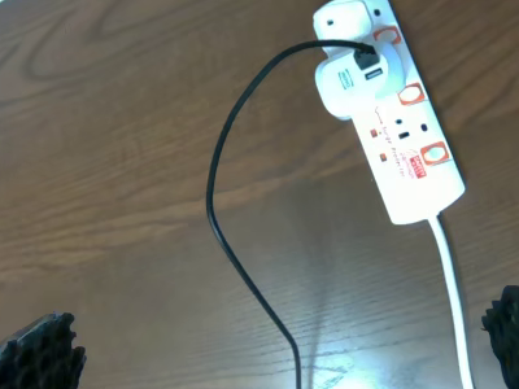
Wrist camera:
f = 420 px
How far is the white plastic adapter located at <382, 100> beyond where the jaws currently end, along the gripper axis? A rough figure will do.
The white plastic adapter located at <382, 100>: 264 millimetres.
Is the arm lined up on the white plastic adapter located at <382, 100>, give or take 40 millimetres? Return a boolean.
false
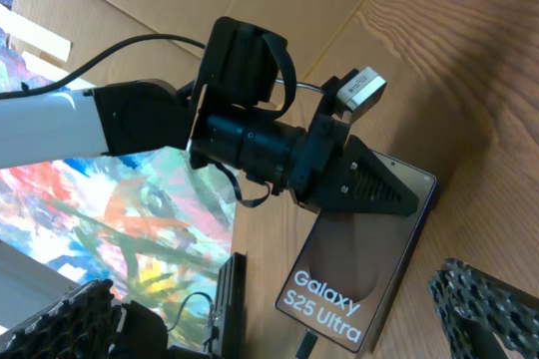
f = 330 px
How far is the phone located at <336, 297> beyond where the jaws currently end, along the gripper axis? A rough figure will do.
The phone located at <336, 297>: 128 millimetres.
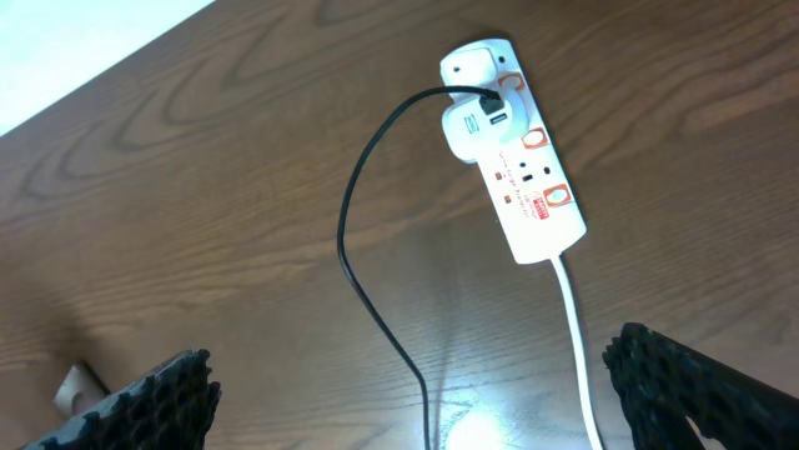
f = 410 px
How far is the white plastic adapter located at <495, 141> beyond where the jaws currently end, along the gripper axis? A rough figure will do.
The white plastic adapter located at <495, 141>: 259 millimetres.
